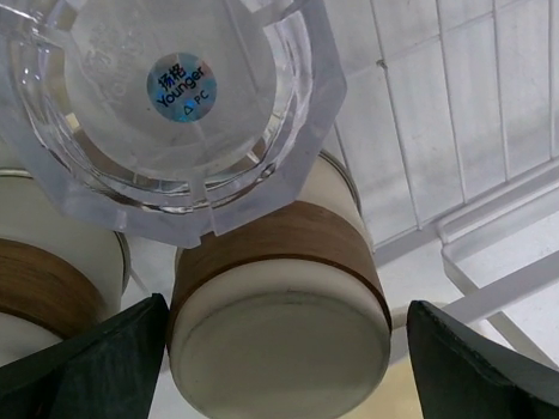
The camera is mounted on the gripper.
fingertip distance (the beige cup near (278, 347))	23 millimeters
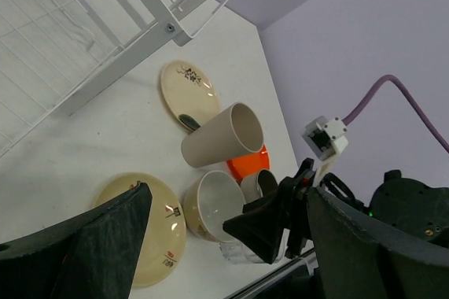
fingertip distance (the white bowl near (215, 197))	416 millimeters
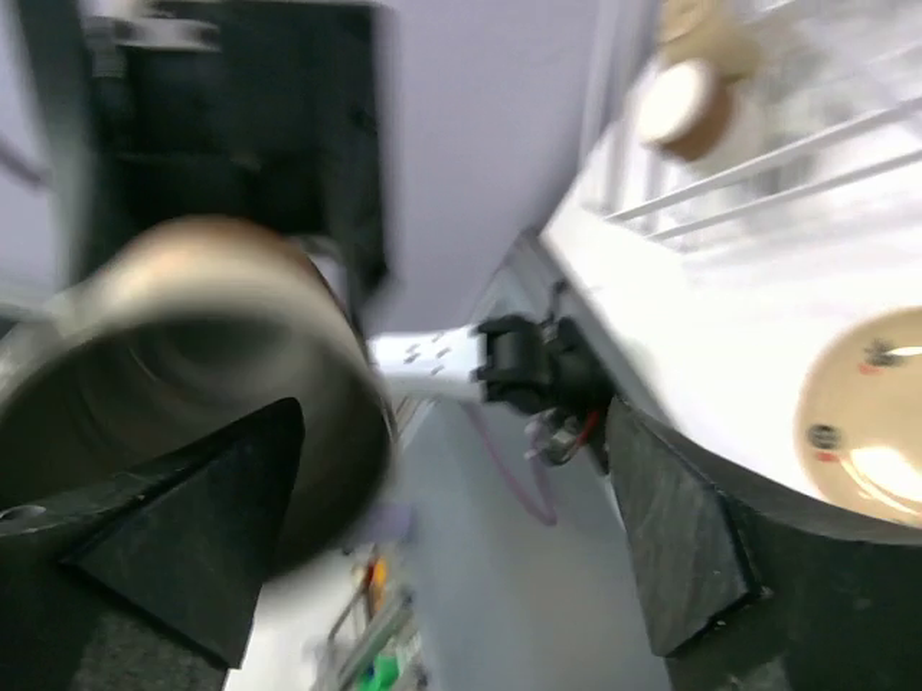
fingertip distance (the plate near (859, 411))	361 millimeters
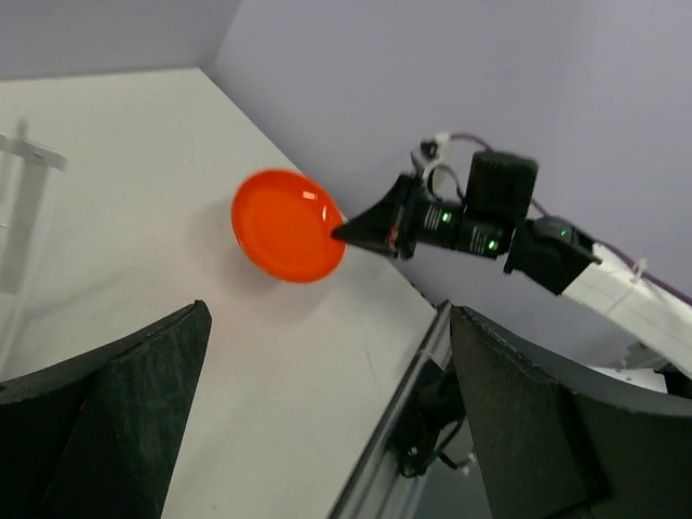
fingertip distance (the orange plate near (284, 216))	406 millimeters
